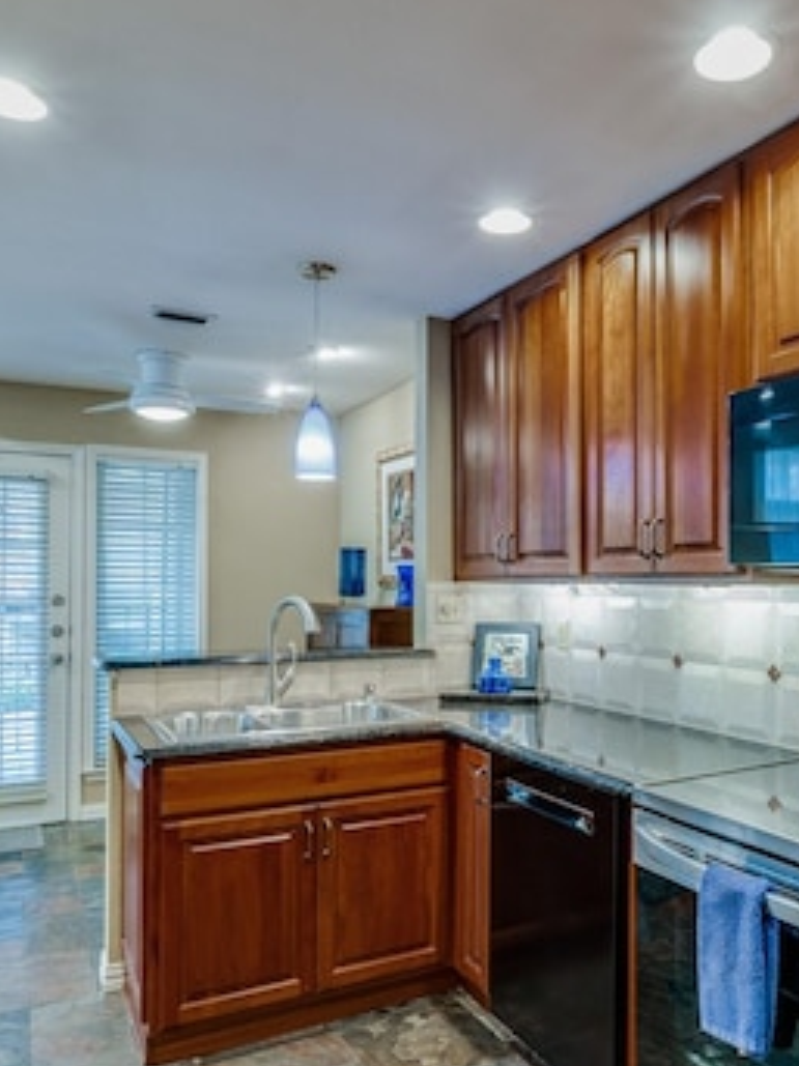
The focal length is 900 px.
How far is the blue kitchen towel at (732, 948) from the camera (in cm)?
165.5
